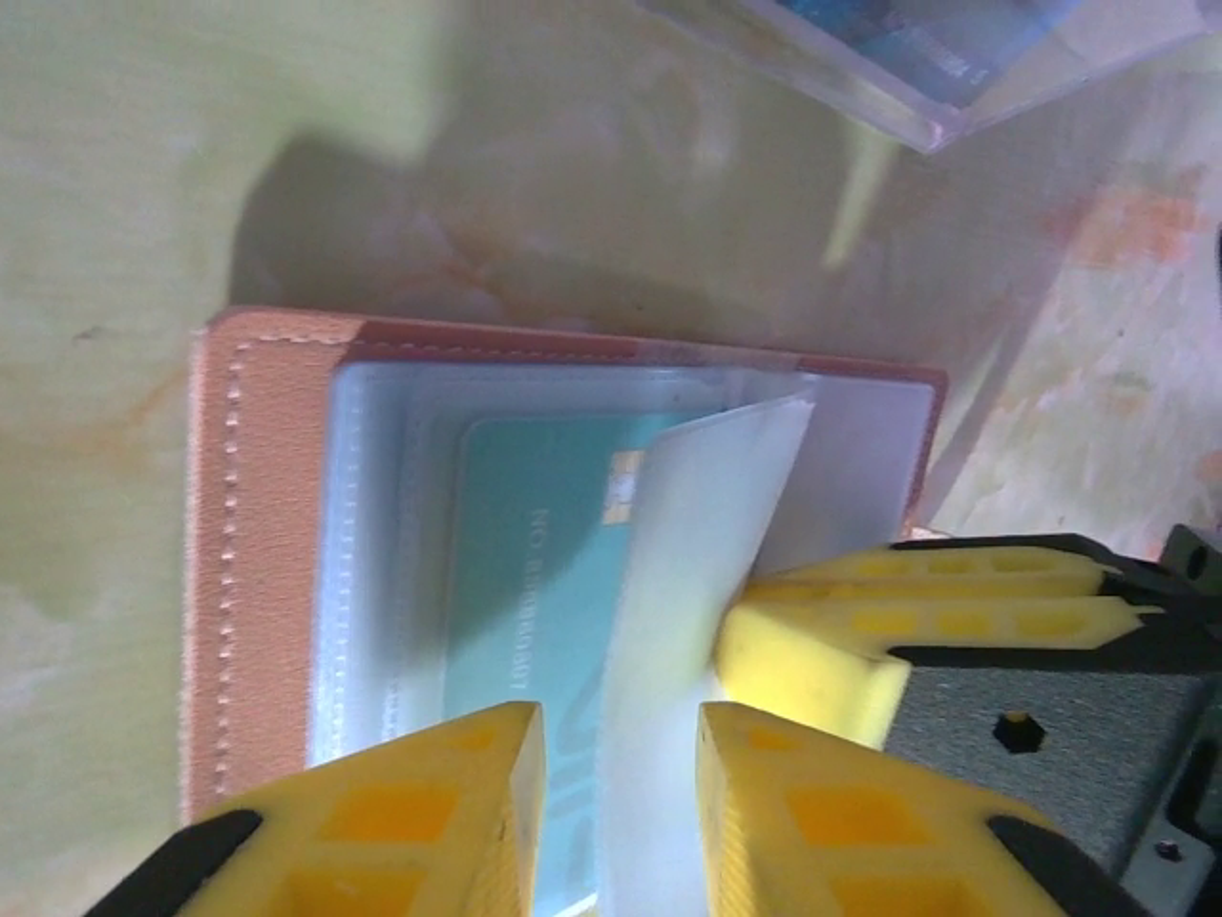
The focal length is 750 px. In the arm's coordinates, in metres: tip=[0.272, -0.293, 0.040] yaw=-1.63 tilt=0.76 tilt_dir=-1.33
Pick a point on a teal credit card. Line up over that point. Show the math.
Teal credit card: pixel (545, 482)
Spot straight below the gripper: (548, 644)
Error right in the picture ≈ 0.001 m
Error up in the picture ≈ 0.024 m
Picture right, in the arm's axes = (cos(yaw), sin(yaw)) = (cos(-1.63), sin(-1.63)) = (-0.059, -0.998)
Picture up, in the arm's axes = (-sin(yaw), cos(yaw)) = (0.998, -0.059)
Move = error right × picture right + error up × picture up = 0.001 × (-0.059, -0.998) + 0.024 × (0.998, -0.059) = (0.024, -0.002) m
New position = tip + move = (0.272, -0.293) + (0.024, -0.002) = (0.296, -0.295) m
Length of the move = √(0.024² + (-0.002)²) = 0.024 m
Lined up to begin with (within 0.02 m)? 0.024 ≥ 0.02, so no
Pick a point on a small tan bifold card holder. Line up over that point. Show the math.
Small tan bifold card holder: pixel (270, 363)
Spot straight below the gripper: (548, 644)
Error right in the picture ≈ -0.030 m
Error up in the picture ≈ 0.042 m
Picture right, in the arm's axes = (cos(yaw), sin(yaw)) = (cos(-1.63), sin(-1.63)) = (-0.059, -0.998)
Picture up, in the arm's axes = (-sin(yaw), cos(yaw)) = (0.998, -0.059)
Move = error right × picture right + error up × picture up = -0.030 × (-0.059, -0.998) + 0.042 × (0.998, -0.059) = (0.044, 0.027) m
New position = tip + move = (0.272, -0.293) + (0.044, 0.027) = (0.316, -0.266) m
Length of the move = √(0.044² + 0.027²) = 0.052 m
Lined up to begin with (within 0.02 m)? 0.052 ≥ 0.02, so no
